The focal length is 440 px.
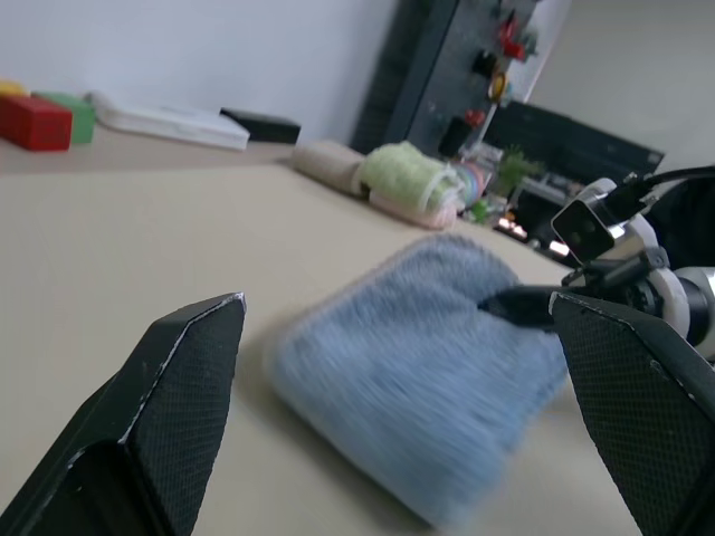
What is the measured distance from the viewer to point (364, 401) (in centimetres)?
19.0

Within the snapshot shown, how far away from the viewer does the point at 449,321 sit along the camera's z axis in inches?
9.66

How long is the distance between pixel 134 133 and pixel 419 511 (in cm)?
55.4

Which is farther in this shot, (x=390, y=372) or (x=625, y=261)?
(x=625, y=261)

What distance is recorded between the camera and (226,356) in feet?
0.293

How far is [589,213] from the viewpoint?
0.287m

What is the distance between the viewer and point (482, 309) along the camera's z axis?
26.0cm

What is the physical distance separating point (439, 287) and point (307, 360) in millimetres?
92

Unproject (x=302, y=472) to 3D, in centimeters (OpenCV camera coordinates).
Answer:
(-2.2, 8.2, 17.8)

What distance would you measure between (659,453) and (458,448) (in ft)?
0.402

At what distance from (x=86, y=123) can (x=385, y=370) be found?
427 mm

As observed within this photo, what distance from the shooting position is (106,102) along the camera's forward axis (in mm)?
533

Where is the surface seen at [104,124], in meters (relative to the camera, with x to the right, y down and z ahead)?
(-0.307, -0.178, 0.532)

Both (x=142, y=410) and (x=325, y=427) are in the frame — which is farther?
(x=325, y=427)

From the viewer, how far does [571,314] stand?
9.4 cm

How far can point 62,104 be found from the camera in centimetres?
42.2

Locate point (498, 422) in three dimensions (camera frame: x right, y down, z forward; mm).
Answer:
(65, 70, 200)

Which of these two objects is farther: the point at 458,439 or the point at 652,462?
the point at 458,439

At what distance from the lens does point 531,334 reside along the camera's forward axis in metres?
0.259

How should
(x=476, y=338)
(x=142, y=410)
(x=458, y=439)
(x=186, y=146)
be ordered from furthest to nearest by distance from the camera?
(x=186, y=146) → (x=476, y=338) → (x=458, y=439) → (x=142, y=410)

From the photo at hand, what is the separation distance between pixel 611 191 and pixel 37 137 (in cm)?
47.0

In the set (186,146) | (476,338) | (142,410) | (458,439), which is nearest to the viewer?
(142,410)

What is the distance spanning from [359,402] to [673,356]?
139mm
